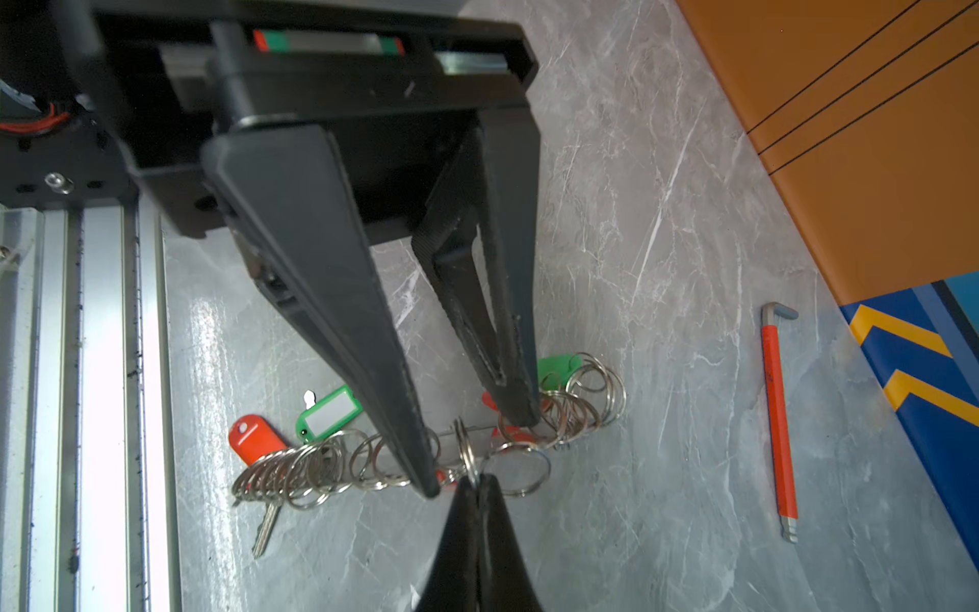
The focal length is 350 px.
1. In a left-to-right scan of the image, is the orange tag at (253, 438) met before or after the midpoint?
before
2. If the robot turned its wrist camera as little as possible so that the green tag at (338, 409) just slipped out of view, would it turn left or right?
right
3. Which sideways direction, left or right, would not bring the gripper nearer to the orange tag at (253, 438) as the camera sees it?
right
